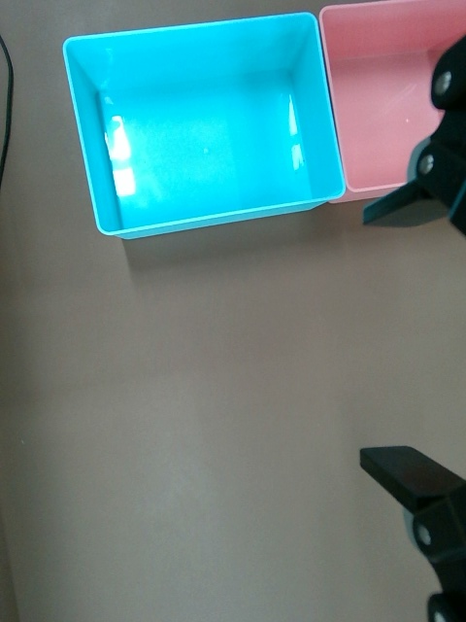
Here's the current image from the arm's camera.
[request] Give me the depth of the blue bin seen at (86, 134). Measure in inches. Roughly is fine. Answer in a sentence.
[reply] The camera's distance to the blue bin seen at (86, 134) comes out to 19 in.
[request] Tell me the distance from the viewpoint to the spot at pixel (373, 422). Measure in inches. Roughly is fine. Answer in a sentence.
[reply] The picture puts the spot at pixel (373, 422) at a depth of 24 in.
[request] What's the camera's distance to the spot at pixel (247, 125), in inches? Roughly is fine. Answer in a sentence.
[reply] The spot at pixel (247, 125) is at a depth of 23 in.
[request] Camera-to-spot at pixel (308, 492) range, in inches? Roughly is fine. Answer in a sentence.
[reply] Looking through the camera, the spot at pixel (308, 492) is about 24 in away.
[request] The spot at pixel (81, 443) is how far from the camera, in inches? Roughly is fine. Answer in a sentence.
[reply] The spot at pixel (81, 443) lies at roughly 22 in from the camera.
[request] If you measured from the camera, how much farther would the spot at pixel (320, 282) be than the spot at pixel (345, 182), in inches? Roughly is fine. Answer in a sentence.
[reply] Measured from the camera, the spot at pixel (320, 282) sits behind the spot at pixel (345, 182) by 4 in.
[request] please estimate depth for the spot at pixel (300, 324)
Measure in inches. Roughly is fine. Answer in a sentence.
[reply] In camera coordinates, the spot at pixel (300, 324) has a depth of 24 in.
